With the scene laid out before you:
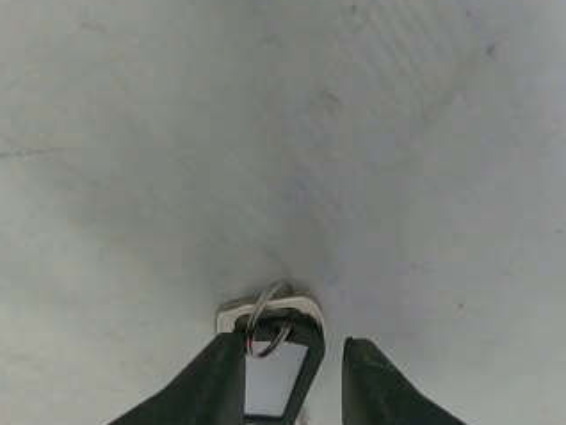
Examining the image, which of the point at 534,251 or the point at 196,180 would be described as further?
the point at 534,251

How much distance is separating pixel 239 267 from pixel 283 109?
39mm

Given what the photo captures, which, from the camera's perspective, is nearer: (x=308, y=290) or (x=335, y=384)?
(x=308, y=290)

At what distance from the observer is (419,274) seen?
0.513 feet

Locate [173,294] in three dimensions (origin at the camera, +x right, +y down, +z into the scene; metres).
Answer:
(-0.023, 0.018, 0.149)

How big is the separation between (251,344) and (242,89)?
64mm

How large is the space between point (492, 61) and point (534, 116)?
0.016 m

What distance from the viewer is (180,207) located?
13.5cm

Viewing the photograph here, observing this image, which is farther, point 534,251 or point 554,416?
point 554,416

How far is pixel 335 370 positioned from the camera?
0.175m

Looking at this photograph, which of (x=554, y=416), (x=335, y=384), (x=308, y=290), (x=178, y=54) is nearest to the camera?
(x=178, y=54)

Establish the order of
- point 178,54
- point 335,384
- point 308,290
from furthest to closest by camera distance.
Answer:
point 335,384, point 308,290, point 178,54

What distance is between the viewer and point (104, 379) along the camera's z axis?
16.4cm

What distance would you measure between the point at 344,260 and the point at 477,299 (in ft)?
0.124

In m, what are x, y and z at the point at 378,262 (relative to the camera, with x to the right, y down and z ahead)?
(0.021, 0.011, 0.152)

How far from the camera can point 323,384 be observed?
0.583ft

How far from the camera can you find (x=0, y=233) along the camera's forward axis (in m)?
0.133

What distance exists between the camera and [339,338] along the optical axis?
16.7 centimetres

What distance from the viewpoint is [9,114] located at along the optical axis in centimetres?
11.8

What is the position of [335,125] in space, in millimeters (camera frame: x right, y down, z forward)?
(10, -16, 128)

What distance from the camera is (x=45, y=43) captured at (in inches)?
4.37

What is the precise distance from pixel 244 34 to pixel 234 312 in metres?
0.064
